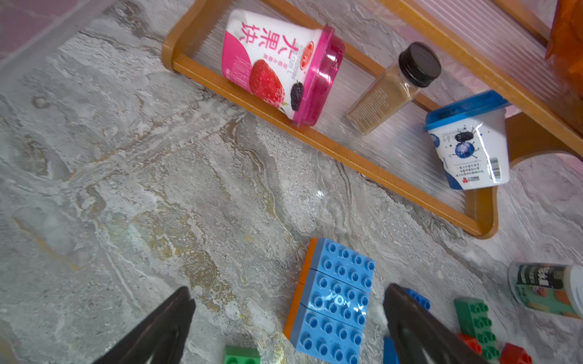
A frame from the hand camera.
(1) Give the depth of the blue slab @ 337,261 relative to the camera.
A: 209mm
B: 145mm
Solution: A
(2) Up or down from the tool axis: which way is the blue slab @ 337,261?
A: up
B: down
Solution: B
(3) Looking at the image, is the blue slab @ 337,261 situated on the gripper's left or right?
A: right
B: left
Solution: A
